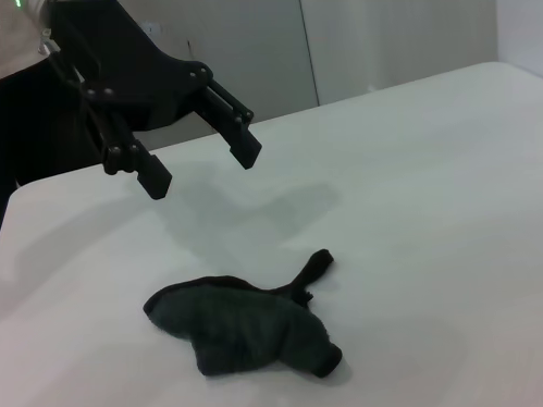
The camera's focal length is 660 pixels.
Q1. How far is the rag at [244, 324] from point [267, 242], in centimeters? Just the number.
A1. 13.0

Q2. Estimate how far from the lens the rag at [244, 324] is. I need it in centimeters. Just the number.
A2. 41.5

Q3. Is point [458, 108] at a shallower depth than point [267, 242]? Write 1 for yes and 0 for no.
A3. 0

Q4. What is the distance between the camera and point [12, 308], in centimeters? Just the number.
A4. 53.3

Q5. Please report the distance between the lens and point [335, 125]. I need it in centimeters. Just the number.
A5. 69.5

